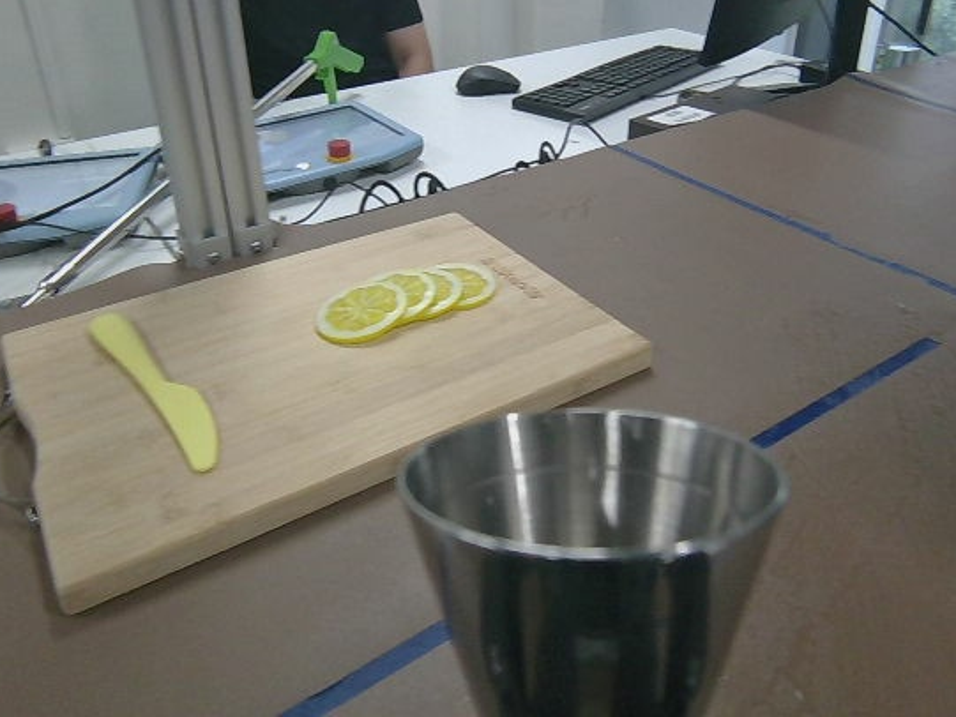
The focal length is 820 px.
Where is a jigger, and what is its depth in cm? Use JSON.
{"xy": [628, 611], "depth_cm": 9.1}
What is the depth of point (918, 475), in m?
0.419
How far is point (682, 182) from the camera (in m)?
0.761
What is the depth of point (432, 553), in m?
0.101
